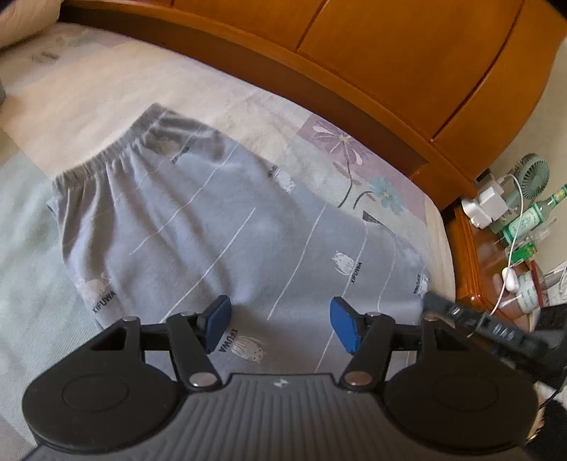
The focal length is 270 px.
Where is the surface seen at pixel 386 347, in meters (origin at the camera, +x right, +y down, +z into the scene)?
(0.033, 0.034, 0.072)

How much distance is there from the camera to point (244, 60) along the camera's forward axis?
13.82 inches

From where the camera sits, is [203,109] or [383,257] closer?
[383,257]

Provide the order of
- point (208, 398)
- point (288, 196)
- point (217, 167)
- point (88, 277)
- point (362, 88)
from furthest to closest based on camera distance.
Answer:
point (362, 88)
point (288, 196)
point (217, 167)
point (88, 277)
point (208, 398)

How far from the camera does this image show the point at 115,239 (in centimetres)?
14.8

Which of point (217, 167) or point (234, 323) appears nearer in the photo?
point (234, 323)

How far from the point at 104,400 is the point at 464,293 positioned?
438mm

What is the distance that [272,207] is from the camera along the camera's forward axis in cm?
21.2

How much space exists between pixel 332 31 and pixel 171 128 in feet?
0.953

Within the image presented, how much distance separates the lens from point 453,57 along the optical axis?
0.256 meters

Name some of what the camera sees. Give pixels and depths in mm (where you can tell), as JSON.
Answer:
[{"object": "bed sheet", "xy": [82, 103], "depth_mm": 212}, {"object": "bedsheet", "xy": [106, 92], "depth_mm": 234}, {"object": "pillow", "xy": [25, 21]}, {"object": "headboard", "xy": [407, 60], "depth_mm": 288}, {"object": "trousers", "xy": [198, 227], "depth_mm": 180}]

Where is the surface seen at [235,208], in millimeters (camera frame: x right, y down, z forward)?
(-34, -23, 199)

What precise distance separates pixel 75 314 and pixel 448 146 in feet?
1.665

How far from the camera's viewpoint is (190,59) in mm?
350

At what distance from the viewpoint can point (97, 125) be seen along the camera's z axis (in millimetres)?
208

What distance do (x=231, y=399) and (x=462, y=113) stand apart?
0.455m

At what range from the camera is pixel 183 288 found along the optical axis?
0.155 metres

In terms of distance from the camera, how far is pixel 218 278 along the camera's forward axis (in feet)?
0.549
